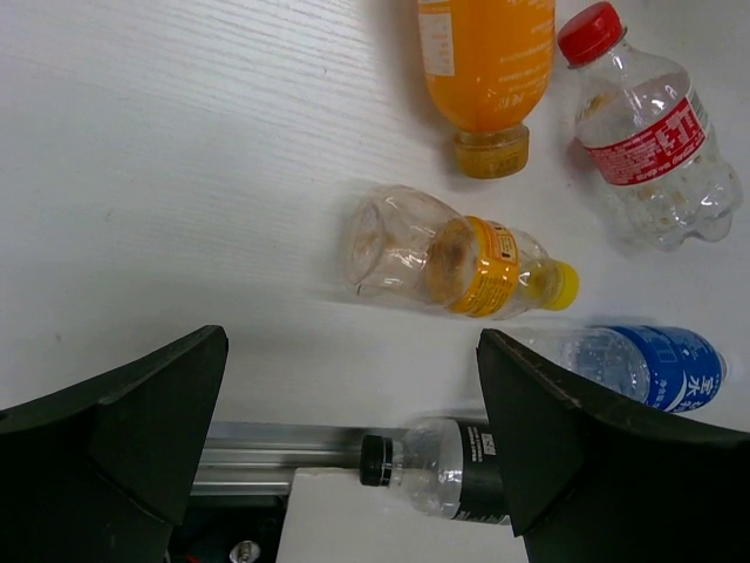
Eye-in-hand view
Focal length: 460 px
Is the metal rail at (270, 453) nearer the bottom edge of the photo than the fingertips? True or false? True.
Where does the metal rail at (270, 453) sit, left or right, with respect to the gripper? That's left.
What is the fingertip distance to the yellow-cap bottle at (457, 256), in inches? It measures 4in.
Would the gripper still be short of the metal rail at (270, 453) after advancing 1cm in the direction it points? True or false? true
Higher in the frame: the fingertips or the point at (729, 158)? The point at (729, 158) is higher in the frame.
